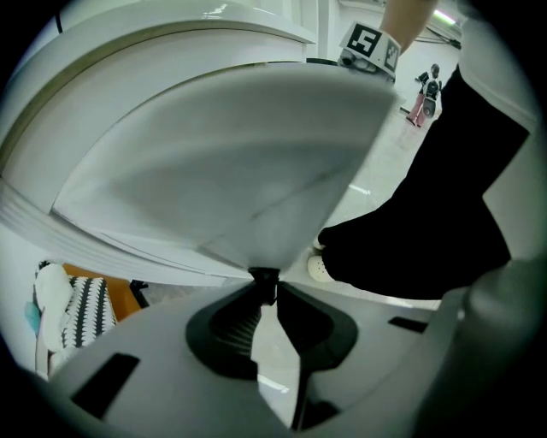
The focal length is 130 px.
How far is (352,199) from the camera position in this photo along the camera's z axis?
768mm

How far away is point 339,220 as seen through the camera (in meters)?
0.710

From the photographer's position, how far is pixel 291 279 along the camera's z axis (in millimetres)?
586

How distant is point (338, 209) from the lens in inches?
29.18

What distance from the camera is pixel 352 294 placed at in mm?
527

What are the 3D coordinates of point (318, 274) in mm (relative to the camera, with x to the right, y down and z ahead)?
(214, 252, 548)

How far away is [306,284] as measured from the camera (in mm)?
570

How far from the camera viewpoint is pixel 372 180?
0.836m

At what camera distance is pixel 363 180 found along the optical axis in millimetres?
836

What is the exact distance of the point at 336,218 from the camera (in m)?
0.715
